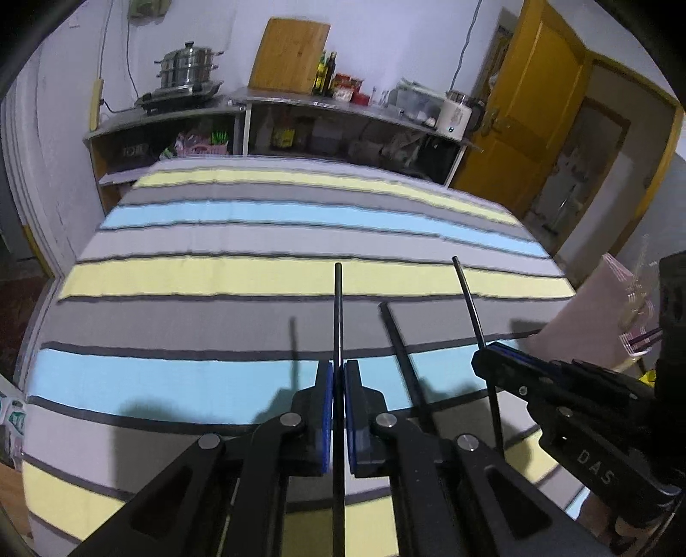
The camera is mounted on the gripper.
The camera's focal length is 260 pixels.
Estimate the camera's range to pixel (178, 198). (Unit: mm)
about 272 mm
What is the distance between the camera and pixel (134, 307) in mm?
about 169 mm
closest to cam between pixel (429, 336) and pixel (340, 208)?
pixel (429, 336)
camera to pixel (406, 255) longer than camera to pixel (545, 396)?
yes
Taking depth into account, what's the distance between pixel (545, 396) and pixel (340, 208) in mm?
about 300 mm
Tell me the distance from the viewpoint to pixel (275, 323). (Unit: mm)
about 195 mm
